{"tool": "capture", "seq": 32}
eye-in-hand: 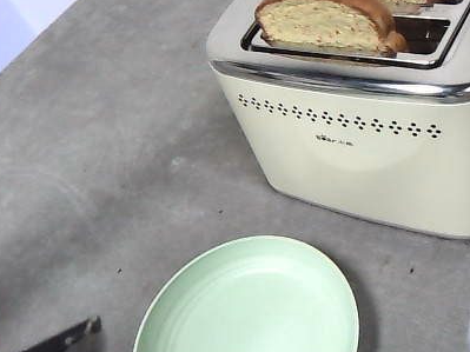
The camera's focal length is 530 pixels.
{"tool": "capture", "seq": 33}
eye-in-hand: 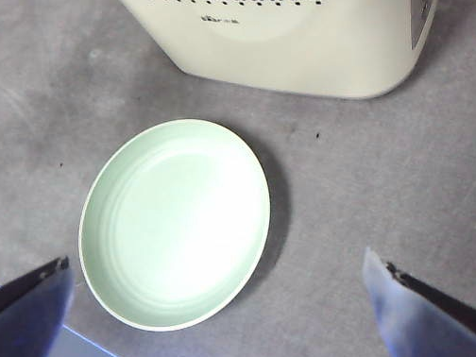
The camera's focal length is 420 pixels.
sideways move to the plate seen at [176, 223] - 4.5 centimeters to the left
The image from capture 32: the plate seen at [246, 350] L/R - left
